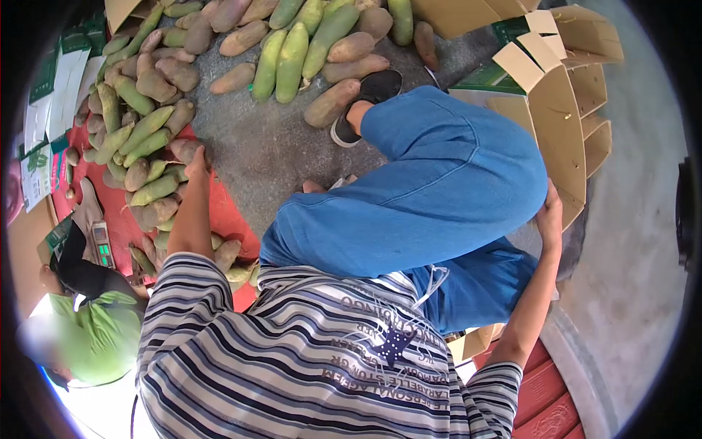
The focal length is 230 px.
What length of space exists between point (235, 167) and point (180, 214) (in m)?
0.31

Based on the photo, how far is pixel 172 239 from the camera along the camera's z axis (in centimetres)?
27.6

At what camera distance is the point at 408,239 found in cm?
22.1

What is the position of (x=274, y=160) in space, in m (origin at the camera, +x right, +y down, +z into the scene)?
(-0.210, -0.154, 0.594)

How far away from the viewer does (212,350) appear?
128 millimetres

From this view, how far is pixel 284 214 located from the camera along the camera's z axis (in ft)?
1.14

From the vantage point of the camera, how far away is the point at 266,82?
44.5 centimetres

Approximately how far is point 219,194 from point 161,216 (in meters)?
0.21

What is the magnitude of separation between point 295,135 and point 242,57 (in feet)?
0.92

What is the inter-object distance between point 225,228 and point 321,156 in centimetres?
41.1

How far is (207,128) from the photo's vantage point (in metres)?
0.51

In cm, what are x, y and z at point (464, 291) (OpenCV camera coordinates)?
(22.5, 15.0, 38.3)

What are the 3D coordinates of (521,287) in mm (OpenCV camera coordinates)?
(339, 144, 332)

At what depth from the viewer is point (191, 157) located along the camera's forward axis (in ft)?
1.55

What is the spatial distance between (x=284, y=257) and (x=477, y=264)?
37.2 cm

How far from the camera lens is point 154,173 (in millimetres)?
458

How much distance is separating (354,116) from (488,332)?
1050mm

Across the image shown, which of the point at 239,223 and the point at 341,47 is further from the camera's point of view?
the point at 239,223

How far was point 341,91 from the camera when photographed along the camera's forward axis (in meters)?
0.45
